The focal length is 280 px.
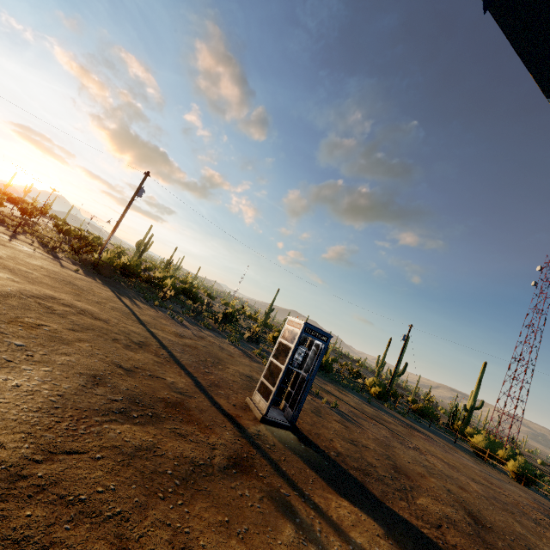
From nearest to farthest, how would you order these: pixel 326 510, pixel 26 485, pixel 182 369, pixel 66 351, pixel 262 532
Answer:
pixel 26 485
pixel 262 532
pixel 326 510
pixel 66 351
pixel 182 369

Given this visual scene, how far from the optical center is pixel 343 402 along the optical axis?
16.0 metres

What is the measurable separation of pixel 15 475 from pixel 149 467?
1377mm

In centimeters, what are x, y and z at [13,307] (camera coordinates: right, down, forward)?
(-609, 75, 640)

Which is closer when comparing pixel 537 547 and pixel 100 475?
pixel 100 475

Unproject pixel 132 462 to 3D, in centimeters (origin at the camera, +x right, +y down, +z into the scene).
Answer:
(-179, 236, 345)

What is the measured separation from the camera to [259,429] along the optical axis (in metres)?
6.35

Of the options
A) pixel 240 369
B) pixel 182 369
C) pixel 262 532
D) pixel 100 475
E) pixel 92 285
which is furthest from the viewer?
pixel 92 285

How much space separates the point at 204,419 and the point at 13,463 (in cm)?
325

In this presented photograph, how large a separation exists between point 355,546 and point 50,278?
12735 mm

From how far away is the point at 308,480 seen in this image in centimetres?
514

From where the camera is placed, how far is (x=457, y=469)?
39.9 ft

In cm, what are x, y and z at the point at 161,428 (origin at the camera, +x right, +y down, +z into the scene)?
(-188, 253, 454)

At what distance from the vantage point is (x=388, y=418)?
18.1 meters

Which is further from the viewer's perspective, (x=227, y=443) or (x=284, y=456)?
(x=284, y=456)

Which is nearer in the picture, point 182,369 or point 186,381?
point 186,381

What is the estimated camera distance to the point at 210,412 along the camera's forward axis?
608 centimetres

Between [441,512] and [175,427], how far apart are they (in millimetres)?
6648

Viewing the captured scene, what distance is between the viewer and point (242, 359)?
550 inches

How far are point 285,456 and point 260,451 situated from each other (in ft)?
2.22

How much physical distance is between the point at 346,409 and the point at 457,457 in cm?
805

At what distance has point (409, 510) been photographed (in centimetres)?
589

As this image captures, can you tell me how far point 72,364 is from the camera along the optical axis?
5.14m
